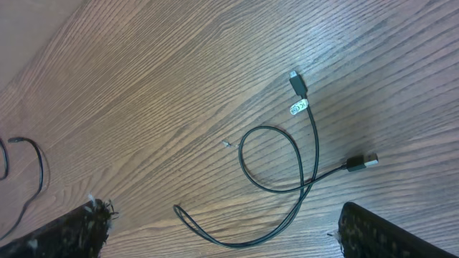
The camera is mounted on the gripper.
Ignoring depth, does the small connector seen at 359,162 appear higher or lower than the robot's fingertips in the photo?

Higher.

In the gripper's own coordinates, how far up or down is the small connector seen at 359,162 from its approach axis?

6.6 centimetres down.

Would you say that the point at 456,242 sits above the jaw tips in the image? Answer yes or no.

No.

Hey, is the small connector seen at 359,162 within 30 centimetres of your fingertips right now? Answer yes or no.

Yes.

